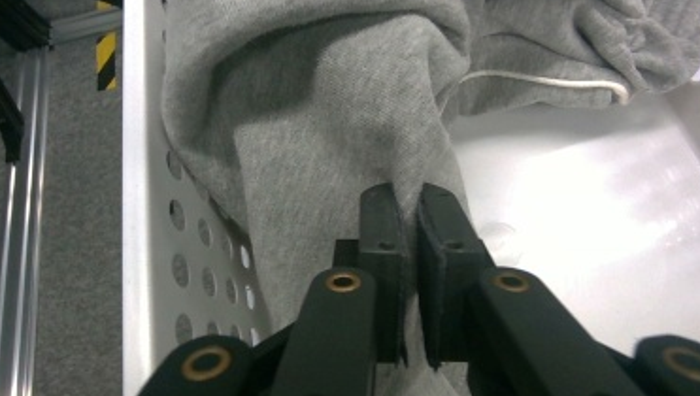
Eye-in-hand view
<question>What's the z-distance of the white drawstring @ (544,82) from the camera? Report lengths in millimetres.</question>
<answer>Somewhere near 156 millimetres.</answer>
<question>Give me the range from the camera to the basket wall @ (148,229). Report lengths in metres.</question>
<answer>The camera is 0.094 metres from the basket wall @ (148,229).</answer>
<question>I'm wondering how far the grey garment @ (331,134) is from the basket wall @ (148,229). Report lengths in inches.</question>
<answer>My estimate is 1.9 inches.</answer>
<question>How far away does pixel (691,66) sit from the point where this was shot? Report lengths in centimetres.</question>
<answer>I'd say 14.7 centimetres.</answer>
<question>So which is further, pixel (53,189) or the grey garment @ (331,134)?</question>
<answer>The more distant is pixel (53,189).</answer>
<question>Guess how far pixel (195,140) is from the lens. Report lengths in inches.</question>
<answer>Somewhere near 4.6 inches.</answer>
